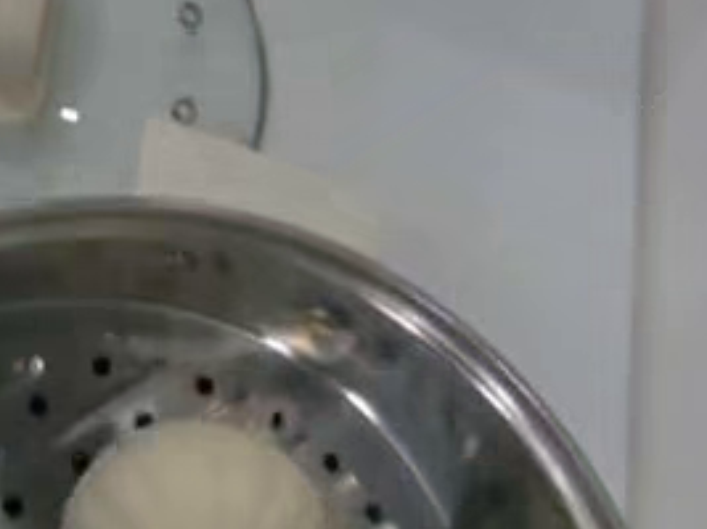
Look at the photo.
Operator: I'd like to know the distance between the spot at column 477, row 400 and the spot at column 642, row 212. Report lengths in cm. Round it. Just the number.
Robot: 39
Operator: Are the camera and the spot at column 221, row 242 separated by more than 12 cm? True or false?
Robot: true
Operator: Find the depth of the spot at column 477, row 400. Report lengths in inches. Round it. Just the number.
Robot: 10
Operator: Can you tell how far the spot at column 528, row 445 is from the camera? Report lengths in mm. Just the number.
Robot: 262
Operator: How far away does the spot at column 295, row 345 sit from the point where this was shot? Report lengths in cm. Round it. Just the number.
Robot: 28
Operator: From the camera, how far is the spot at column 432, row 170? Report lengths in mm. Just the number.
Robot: 547
